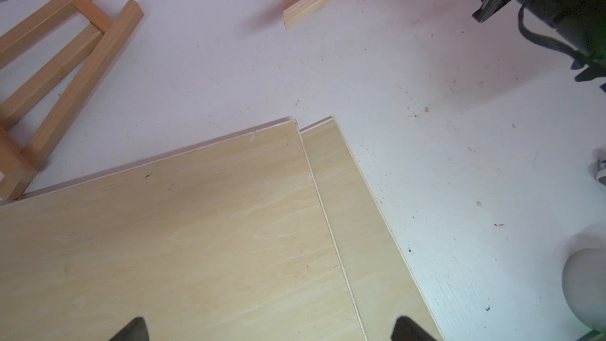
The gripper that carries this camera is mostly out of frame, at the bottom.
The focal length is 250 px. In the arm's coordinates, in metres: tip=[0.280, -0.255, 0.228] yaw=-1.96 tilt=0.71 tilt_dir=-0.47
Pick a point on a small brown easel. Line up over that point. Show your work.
Small brown easel: pixel (101, 38)
Where the gripper would land: (257, 280)
Offset right in the image ≈ -0.201 m
Offset up in the image ≈ 0.279 m
Image right, in the arm's axes = (cos(yaw), sin(yaw)) = (cos(-1.96), sin(-1.96)) = (-0.379, -0.925)
Image up, in the arm's axes = (-sin(yaw), cos(yaw)) = (0.925, -0.379)
Move = offset right × image right + offset up × image up = -0.201 × (-0.379, -0.925) + 0.279 × (0.925, -0.379) = (0.334, 0.080) m
Target = tip + move = (0.280, -0.255) + (0.334, 0.080) = (0.614, -0.175) m
Distance to move = √(0.334² + 0.080²) = 0.343 m
Lined up to begin with (within 0.02 m)? 0.343 ≥ 0.02, so no
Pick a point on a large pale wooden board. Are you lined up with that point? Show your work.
Large pale wooden board: pixel (192, 241)
Where the gripper would land: (257, 280)
Offset right in the image ≈ -0.080 m
Offset up in the image ≈ 0.043 m
Image right, in the arm's axes = (cos(yaw), sin(yaw)) = (cos(-1.96), sin(-1.96)) = (-0.379, -0.925)
Image up, in the arm's axes = (-sin(yaw), cos(yaw)) = (0.925, -0.379)
Move = offset right × image right + offset up × image up = -0.080 × (-0.379, -0.925) + 0.043 × (0.925, -0.379) = (0.070, 0.058) m
Target = tip + move = (0.280, -0.255) + (0.070, 0.058) = (0.350, -0.197) m
Distance to move = √(0.070² + 0.058²) = 0.091 m
Lined up (within 0.02 m)? 0.091 ≥ 0.02, so no
